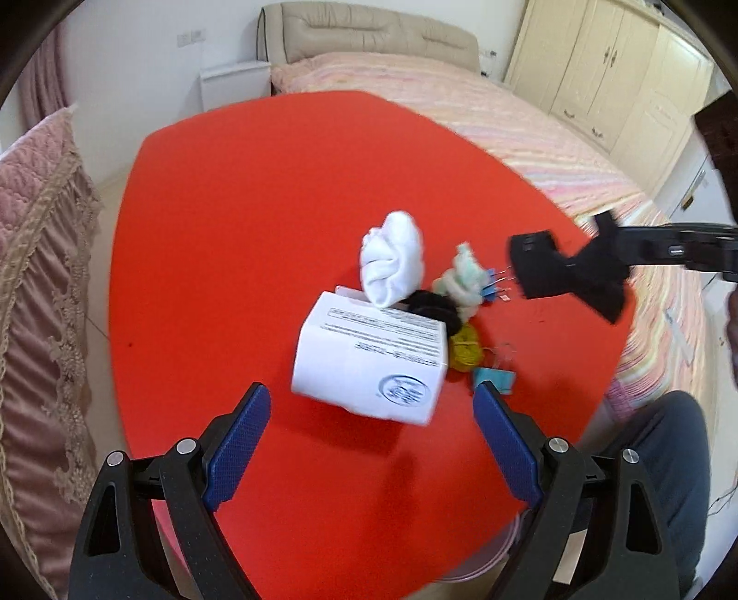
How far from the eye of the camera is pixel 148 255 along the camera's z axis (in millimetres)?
187

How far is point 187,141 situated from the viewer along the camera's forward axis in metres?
0.32

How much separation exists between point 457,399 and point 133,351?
0.706ft

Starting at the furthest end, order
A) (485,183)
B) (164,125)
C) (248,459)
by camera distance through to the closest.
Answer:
(164,125)
(485,183)
(248,459)

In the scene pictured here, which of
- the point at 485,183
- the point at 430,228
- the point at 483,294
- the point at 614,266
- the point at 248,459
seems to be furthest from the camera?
the point at 485,183

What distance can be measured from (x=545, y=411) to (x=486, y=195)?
0.25m

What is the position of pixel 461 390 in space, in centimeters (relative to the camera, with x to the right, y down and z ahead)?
(5.5, 4.7, 16.3)

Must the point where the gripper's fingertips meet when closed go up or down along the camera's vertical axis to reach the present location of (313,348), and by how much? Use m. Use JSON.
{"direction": "up", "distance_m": 0.020}

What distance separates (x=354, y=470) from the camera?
130 mm

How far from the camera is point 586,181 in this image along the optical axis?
2.093 feet

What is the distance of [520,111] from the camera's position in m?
1.09

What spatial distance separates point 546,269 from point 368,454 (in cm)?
13.8

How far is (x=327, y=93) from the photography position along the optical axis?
0.49 m

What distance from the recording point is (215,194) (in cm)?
24.0

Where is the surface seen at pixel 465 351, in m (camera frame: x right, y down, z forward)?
(0.056, 0.023, 0.163)

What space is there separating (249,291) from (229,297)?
0.01m

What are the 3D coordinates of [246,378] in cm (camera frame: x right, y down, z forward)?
(-7.2, 3.7, 14.9)

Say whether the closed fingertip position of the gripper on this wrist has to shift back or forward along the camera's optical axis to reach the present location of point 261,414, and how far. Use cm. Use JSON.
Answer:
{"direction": "back", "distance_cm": 2.9}

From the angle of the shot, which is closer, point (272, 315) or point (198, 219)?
point (272, 315)

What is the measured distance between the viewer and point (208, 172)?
263mm

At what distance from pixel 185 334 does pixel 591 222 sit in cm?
69.8

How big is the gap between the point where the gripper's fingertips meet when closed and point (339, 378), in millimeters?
18

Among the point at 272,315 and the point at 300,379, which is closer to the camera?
the point at 300,379

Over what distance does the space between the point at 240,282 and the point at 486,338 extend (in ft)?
0.58

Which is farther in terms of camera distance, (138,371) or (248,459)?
(138,371)

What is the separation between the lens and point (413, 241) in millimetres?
135

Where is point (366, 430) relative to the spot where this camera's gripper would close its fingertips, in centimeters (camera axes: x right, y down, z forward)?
(-0.3, 2.8, 1.3)
